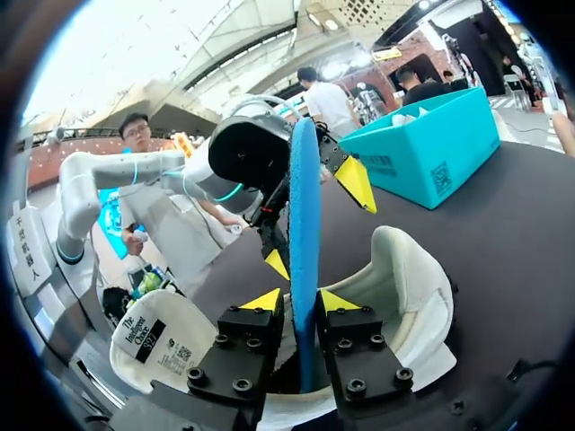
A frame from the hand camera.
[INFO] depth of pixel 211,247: 88.4 centimeters
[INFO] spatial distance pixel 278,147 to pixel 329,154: 6.4 centimeters
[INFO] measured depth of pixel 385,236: 10.3 centimeters
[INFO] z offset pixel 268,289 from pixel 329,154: 19.7 centimeters
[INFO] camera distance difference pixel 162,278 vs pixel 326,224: 113.9 centimeters
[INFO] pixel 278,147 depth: 18.8 centimeters
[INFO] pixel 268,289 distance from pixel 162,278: 196.5 centimeters
